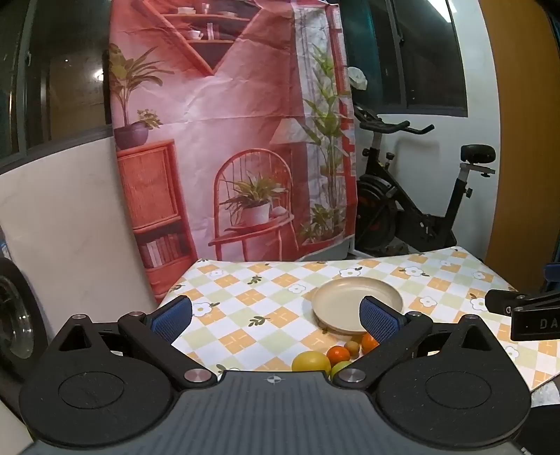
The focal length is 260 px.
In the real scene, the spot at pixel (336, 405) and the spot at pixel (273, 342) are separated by 44.8 cm, point to point.
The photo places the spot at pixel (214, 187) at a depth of 100.2 cm.
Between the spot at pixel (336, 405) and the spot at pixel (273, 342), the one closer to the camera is the spot at pixel (336, 405).
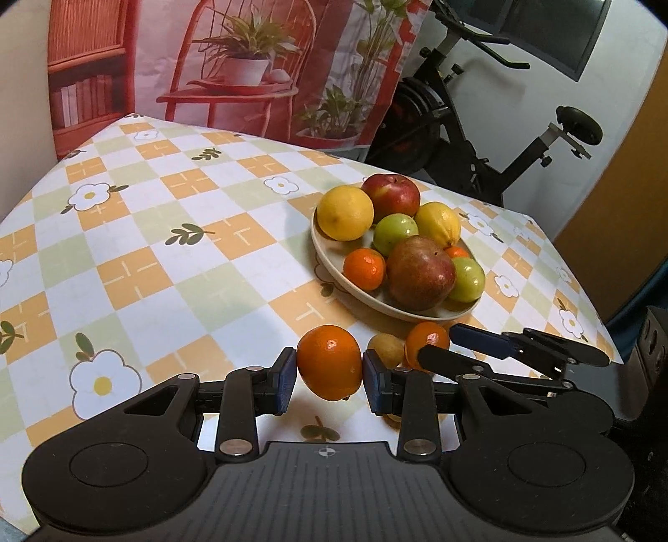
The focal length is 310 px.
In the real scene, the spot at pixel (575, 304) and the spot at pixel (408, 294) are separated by 37.9 cm, point to point.
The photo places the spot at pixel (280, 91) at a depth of 82.8 cm.
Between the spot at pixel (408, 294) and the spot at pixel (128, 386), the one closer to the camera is the spot at pixel (128, 386).
